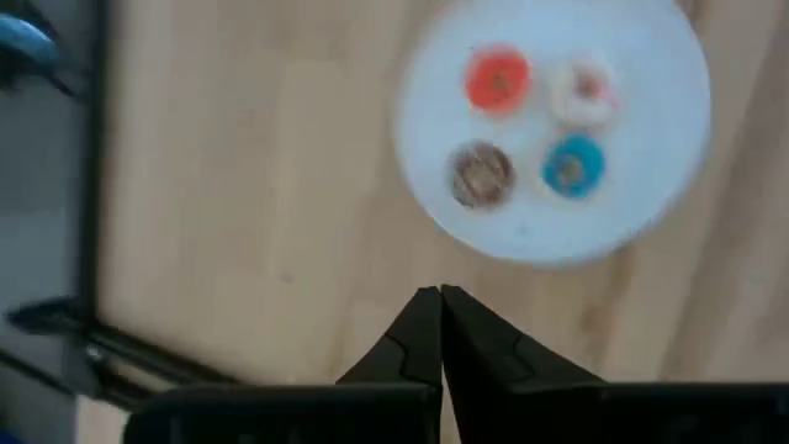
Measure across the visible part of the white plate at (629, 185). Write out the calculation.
Real size ≈ 20.1 cm
Opposite edges: (395, 132), (709, 132)
Apparent size = 709 − 395 = 314 px
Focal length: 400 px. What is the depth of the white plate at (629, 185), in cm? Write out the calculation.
Depth = focal length × real size ÷ apparent size = 400 × 20.1 ÷ 314 = 25.6 cm
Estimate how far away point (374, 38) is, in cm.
30.7
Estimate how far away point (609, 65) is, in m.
0.26
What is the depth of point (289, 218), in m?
0.35
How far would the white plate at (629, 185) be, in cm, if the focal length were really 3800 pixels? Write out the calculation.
Depth = focal length × real size ÷ apparent size = 3800 × 20.1 ÷ 314 = 243.2 cm
